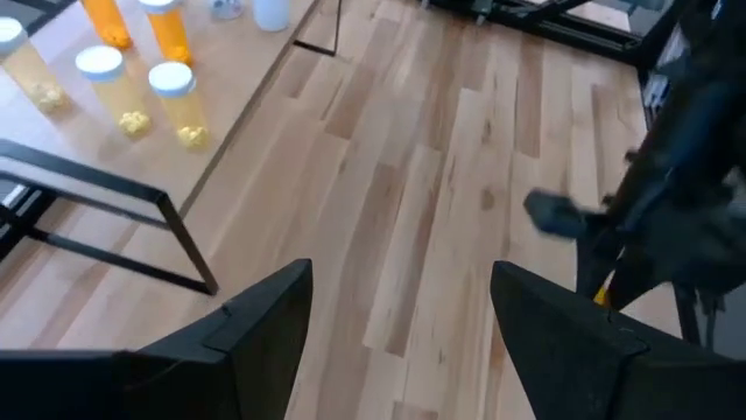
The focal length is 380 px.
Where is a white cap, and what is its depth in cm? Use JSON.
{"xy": [171, 79], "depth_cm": 24.1}
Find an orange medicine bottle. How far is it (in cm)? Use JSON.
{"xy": [114, 27], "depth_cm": 31.6}
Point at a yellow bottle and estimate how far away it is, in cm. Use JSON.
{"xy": [25, 64], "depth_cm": 25.5}
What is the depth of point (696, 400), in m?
0.049
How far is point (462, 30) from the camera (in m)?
0.674
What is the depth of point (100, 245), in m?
0.386
